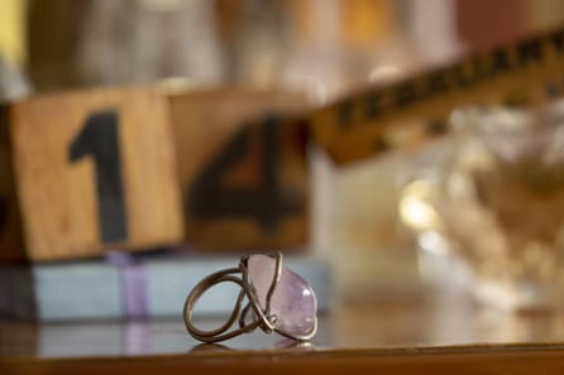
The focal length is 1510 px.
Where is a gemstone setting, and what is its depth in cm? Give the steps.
Position in the image: (283, 297)
Endpoints: (252, 255), (310, 335)
Span in pixels = √((310 - 252)² + (335 - 255)²) = 99 px
Real span ≈ 2.3 cm
Depth = focal length × real span / span in pixels = 1510 × 2.3 / 99 = 35.1 cm
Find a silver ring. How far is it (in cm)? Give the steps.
Position in the image: (252, 306)
Endpoints: (185, 304), (315, 303)
Span in pixels = √((315 - 185)² + (304 - 303)²) = 130 px
Real span ≈ 3.0 cm
Depth = focal length × real span / span in pixels = 1510 × 3.0 / 130 = 34.8 cm
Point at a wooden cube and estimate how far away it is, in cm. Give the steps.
Position in the image: (242, 169)
Endpoints: (220, 89), (262, 249)
Span in pixels = √((262 - 220)² + (249 - 89)²) = 165 px
Real span ≈ 5.7 cm
Depth = focal length × real span / span in pixels = 1510 × 5.7 / 165 = 52.2 cm
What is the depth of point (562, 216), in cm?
45.9
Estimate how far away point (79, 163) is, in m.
0.436
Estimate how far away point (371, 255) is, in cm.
65.0
